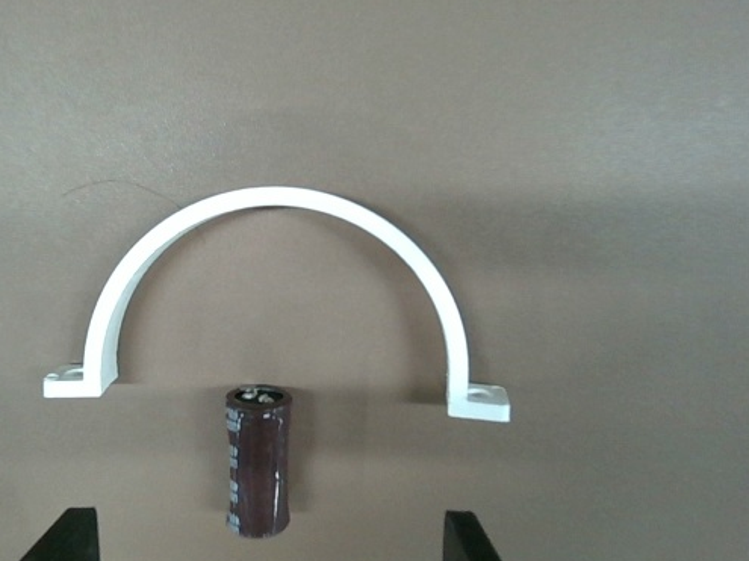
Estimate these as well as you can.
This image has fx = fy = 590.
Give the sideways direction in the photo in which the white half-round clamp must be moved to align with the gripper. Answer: right
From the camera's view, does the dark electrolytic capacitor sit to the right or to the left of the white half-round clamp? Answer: right
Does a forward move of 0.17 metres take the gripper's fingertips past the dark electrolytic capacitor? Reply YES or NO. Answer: YES
